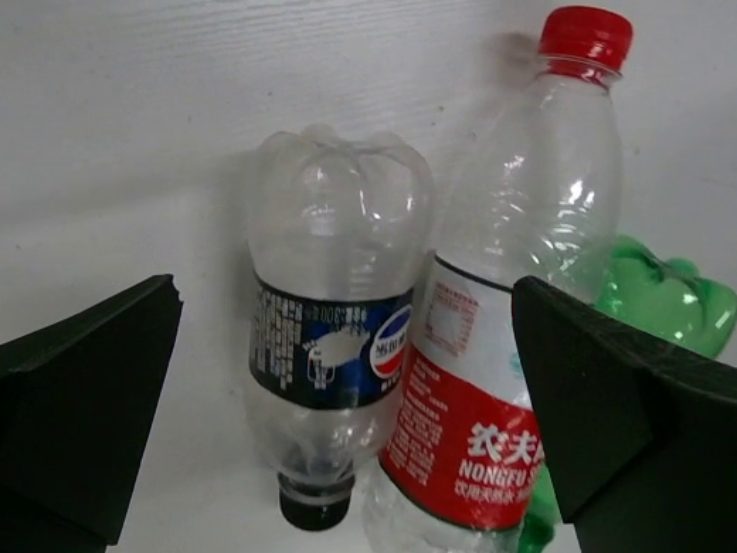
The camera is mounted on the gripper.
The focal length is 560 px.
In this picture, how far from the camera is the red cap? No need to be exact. Close to 19 cm.
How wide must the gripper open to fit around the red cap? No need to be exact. My estimate is 2 cm.
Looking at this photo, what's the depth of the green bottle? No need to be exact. It's roughly 21 cm from the lens.
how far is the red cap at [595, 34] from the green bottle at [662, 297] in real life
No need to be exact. That's roughly 10 cm.
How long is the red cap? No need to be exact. 3 cm, roughly.
